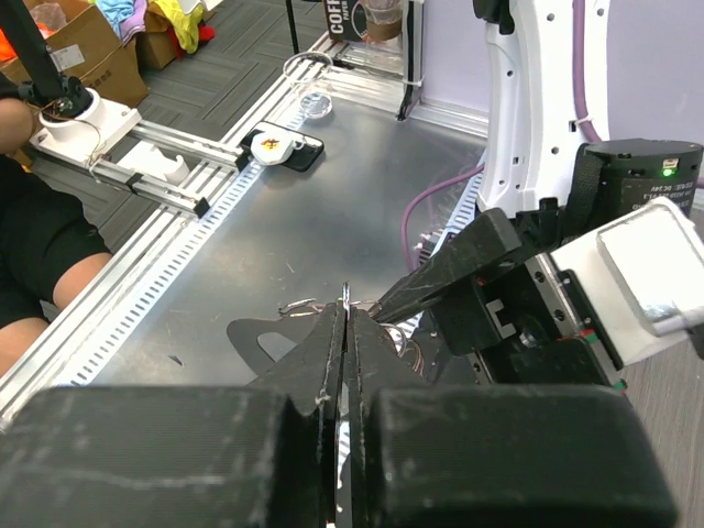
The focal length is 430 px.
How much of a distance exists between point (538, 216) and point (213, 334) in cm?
46.2

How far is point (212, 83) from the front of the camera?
2270 millimetres

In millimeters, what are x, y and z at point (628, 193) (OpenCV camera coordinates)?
(143, -37, 222)

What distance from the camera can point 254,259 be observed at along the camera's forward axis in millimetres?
665

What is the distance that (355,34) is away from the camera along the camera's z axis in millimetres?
941

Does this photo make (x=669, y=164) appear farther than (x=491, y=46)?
No

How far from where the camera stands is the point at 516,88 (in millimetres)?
396

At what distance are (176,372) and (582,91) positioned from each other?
55.8 cm

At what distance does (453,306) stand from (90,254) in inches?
31.02

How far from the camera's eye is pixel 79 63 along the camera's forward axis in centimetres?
192.9

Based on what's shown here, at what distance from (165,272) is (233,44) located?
2226 mm

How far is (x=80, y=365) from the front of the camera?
1.975ft

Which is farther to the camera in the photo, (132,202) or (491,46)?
(132,202)

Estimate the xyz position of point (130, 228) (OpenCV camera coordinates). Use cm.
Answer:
(-92.8, -14.7, 177.9)

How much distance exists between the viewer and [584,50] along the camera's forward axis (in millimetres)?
301

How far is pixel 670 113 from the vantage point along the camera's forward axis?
2.037 ft

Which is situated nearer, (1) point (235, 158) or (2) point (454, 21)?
(2) point (454, 21)
